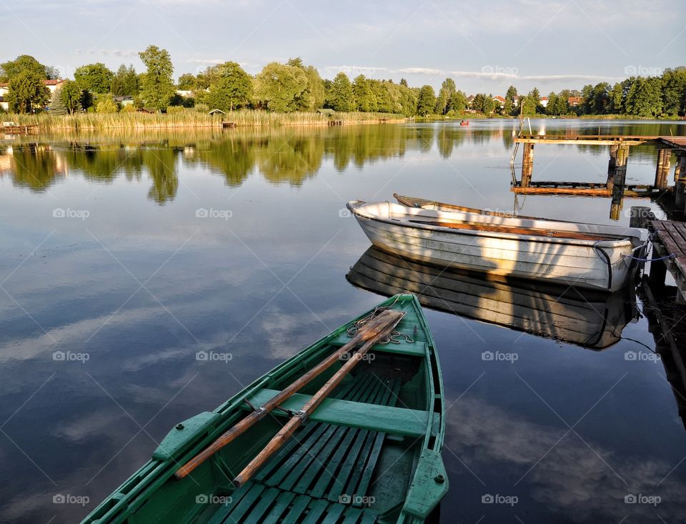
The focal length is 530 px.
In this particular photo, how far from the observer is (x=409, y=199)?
17078mm

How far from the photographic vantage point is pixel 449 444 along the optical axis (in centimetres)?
688

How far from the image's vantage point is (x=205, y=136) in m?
59.3

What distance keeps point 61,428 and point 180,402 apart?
1.56m

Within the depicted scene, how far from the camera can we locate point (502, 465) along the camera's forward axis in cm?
647

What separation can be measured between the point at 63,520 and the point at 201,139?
52.5m

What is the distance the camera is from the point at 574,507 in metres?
5.80

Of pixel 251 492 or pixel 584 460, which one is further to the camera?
pixel 584 460

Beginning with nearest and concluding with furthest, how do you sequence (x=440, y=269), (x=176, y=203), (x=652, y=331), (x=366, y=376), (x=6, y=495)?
(x=6, y=495) → (x=366, y=376) → (x=652, y=331) → (x=440, y=269) → (x=176, y=203)

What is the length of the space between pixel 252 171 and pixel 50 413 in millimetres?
25754

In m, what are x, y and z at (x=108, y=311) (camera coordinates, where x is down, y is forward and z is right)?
(1.04, 11.19, -4.94)

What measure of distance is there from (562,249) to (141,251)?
11591 millimetres

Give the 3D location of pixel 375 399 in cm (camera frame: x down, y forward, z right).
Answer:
(176, 683, 42)

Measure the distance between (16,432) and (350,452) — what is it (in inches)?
181

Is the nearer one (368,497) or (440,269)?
(368,497)

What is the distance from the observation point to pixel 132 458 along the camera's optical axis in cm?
652

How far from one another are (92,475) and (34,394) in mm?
2531

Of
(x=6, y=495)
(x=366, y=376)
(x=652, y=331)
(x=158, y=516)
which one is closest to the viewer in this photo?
(x=158, y=516)

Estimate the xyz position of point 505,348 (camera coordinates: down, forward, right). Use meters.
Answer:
(1.58, 9.73, 2.98)

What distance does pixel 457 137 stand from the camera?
212ft

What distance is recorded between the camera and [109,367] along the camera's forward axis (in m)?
8.85

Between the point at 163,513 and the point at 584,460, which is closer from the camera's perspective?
the point at 163,513

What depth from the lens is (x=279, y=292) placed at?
494 inches
